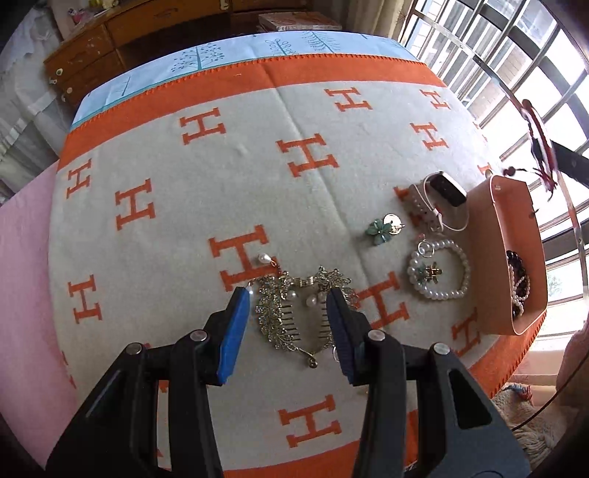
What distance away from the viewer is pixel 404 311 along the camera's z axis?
0.167 m

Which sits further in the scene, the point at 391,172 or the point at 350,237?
the point at 391,172

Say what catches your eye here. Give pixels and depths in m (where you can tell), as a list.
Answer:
- orange box (493, 235)
- gold hair comb (291, 313): 0.163 m
- grey blanket (206, 184): 0.190 m
- green flower brooch (381, 229): 0.177 m
- loose pearl drop (264, 258): 0.169 m
- white watch (444, 192): 0.199 m

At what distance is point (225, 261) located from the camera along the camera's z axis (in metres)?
0.171

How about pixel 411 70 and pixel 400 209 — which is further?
pixel 411 70

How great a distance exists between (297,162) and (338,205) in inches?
2.15

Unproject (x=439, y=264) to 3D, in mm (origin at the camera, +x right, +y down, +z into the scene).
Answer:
(145, 33, 182)

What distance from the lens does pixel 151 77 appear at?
0.243 metres

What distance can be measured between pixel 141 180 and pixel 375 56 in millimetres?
405

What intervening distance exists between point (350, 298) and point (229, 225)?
0.114 m

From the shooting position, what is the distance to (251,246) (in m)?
0.176

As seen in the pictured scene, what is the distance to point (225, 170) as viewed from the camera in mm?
195

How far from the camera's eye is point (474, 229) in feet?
0.606

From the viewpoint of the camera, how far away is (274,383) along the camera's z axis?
5.69 inches

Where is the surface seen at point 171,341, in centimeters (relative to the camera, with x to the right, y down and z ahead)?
(-9.4, 8.9, 14.8)

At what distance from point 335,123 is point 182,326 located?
9.62 inches

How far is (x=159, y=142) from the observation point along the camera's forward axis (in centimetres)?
20.2

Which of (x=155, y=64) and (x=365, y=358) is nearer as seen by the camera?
(x=365, y=358)
